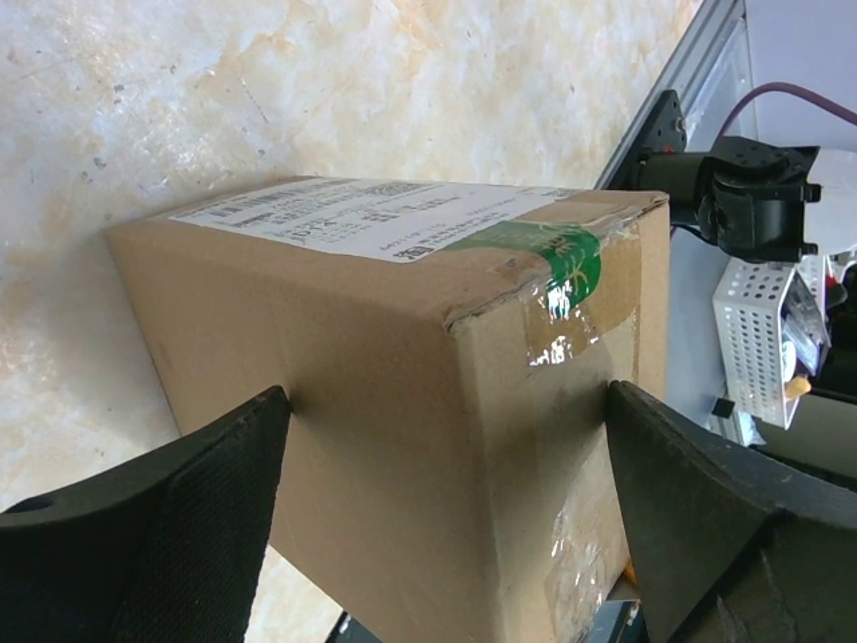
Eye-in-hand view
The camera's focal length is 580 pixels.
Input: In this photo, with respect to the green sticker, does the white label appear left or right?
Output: Left.
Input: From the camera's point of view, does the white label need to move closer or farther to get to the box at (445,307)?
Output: Closer.
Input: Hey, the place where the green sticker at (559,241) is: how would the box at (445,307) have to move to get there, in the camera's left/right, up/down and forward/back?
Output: Right by 2.5 cm; up by 1.5 cm; forward by 2.5 cm.
